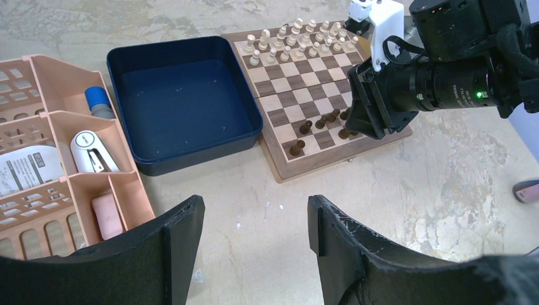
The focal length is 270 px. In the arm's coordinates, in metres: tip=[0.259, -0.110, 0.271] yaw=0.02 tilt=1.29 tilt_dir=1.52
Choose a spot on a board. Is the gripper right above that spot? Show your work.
Board: at (300, 87)
Spot straight below the gripper: (221, 253)
Error right in the picture ≈ 0.115 m
Error up in the picture ≈ 0.279 m
Picture right, in the arm's axes = (cos(yaw), sin(yaw)) = (cos(0.02), sin(0.02)) = (1.000, 0.020)
Picture up, in the arm's axes = (-sin(yaw), cos(yaw)) = (-0.020, 1.000)
Move = error right × picture right + error up × picture up = 0.115 × (1.000, 0.020) + 0.279 × (-0.020, 1.000) = (0.109, 0.281) m
Target = tip + move = (0.259, -0.110) + (0.109, 0.281) = (0.368, 0.171) m
Length of the move = √(0.109² + 0.281²) = 0.301 m
Lined up (within 0.02 m)? 0.301 ≥ 0.02, so no
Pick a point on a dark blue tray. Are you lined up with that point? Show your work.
Dark blue tray: at (189, 114)
Spot straight below the gripper: (221, 253)
Error right in the picture ≈ -0.067 m
Error up in the picture ≈ 0.207 m
Picture right, in the arm's axes = (cos(yaw), sin(yaw)) = (cos(0.02), sin(0.02)) = (1.000, 0.020)
Picture up, in the arm's axes = (-sin(yaw), cos(yaw)) = (-0.020, 1.000)
Move = error right × picture right + error up × picture up = -0.067 × (1.000, 0.020) + 0.207 × (-0.020, 1.000) = (-0.071, 0.206) m
Target = tip + move = (0.259, -0.110) + (-0.071, 0.206) = (0.188, 0.096) m
Length of the move = √((-0.071)² + 0.206²) = 0.218 m
Lined up (within 0.02 m)? 0.218 ≥ 0.02, so no
